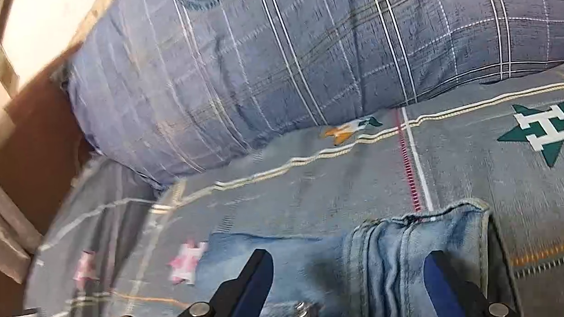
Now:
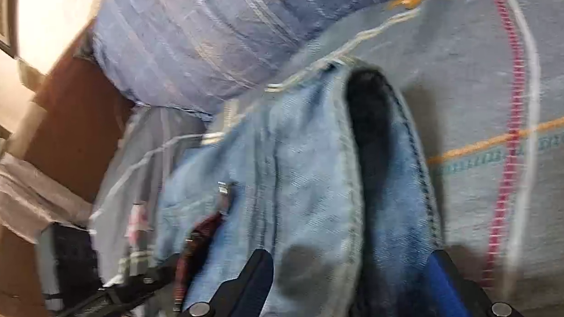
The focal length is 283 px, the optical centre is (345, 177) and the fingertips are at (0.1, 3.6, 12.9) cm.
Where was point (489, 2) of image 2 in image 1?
[399, 159]
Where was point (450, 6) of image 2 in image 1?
[368, 153]
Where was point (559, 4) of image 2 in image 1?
[456, 167]
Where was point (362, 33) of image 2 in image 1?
[296, 159]
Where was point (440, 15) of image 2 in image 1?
[358, 161]
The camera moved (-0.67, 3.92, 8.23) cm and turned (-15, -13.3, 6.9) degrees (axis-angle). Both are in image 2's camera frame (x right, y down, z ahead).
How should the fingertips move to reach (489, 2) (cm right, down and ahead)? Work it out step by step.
In image 1: (399, 159)
Lens distortion: too large to triangulate
Estimated depth ≈ 17.7 cm
Right of the camera ≈ 11.8 cm
Down from the camera ≈ -14.4 cm
Offset = (right, down, depth) − fingertips = (11.8, -14.4, 17.7) − (0.1, 3.6, 12.9) = (11.7, -18.0, 4.8) cm
Would the fingertips close on that exact spot? no
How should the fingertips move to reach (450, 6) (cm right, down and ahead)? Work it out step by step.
In image 1: (368, 153)
Lens distortion: too large to triangulate
Estimated depth ≈ 20.9 cm
Right of the camera ≈ 9.5 cm
Down from the camera ≈ -15.5 cm
Offset = (right, down, depth) − fingertips = (9.5, -15.5, 20.9) − (0.1, 3.6, 12.9) = (9.4, -19.1, 8.0) cm
Would the fingertips close on that exact spot? no
